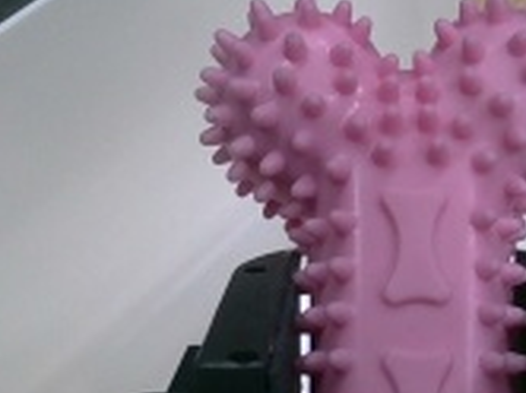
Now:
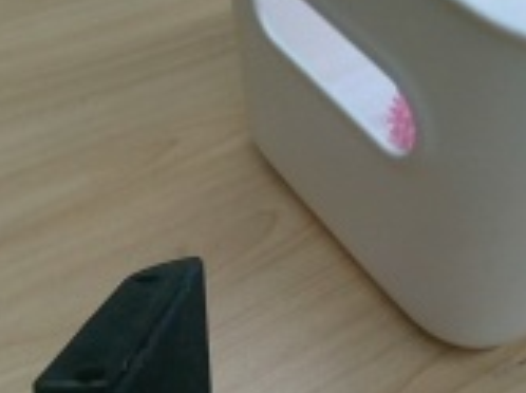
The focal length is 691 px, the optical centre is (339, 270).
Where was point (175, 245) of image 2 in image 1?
out of view
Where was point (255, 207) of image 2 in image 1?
out of view
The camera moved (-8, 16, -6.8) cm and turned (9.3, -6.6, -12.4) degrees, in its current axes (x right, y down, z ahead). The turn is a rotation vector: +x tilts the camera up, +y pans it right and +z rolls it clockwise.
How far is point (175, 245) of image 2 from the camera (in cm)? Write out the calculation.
In image 1: out of view, so can't triangulate
Depth by eye ≈ 28.8 cm
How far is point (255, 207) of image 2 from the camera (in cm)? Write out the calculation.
In image 1: out of view, so can't triangulate
Depth by eye ≈ 30.2 cm
